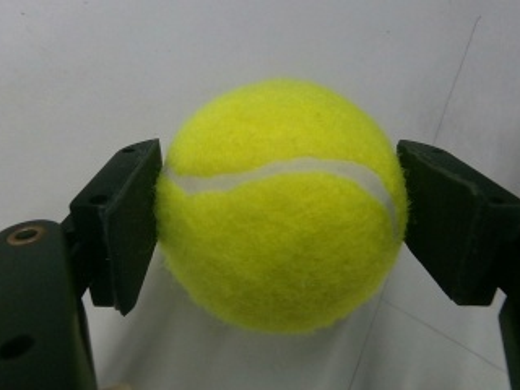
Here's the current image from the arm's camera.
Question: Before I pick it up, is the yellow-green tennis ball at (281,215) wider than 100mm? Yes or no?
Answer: no

